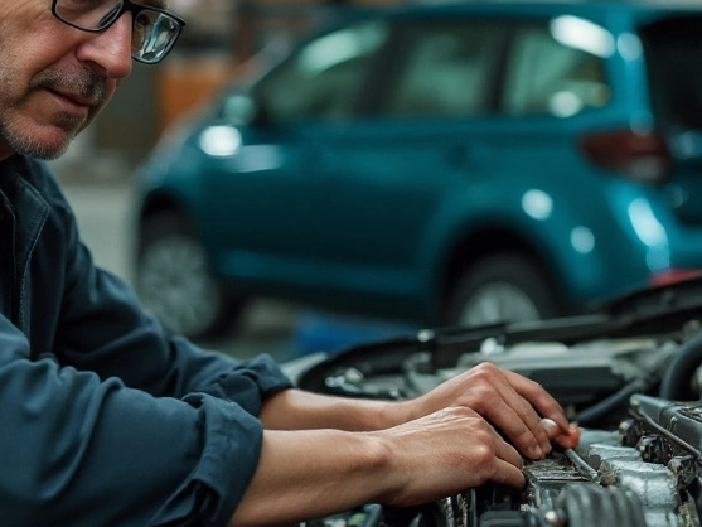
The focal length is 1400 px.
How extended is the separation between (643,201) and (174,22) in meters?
2.92

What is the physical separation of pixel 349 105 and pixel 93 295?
146 inches

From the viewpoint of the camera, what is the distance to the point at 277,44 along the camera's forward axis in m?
13.5

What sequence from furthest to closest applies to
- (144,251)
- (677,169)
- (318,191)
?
(144,251) → (318,191) → (677,169)

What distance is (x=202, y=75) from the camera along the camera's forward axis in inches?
680

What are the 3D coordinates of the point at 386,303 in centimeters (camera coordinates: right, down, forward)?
(14, 16, 559)

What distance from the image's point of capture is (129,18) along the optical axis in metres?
1.76

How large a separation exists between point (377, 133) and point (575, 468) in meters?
3.89

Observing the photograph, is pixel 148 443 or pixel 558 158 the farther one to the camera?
pixel 558 158

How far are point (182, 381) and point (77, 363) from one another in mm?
168

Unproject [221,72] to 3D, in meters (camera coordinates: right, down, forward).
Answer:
(-1.57, -2.32, 16.97)

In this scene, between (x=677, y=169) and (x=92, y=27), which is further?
(x=677, y=169)

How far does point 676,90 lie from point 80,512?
3.76 meters

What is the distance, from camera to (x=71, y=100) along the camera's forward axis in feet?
5.85

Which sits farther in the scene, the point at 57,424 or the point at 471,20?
the point at 471,20

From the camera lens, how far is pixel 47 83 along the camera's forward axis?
176 cm

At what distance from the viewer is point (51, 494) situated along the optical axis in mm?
1325

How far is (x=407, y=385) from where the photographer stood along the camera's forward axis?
94.8 inches

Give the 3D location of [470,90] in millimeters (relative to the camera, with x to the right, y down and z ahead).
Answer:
(457, -662, 5301)

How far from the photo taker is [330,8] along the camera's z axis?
13680 millimetres

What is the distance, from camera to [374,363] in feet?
8.31

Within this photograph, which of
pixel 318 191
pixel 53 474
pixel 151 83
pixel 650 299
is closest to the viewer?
pixel 53 474

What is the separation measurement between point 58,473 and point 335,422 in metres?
0.72
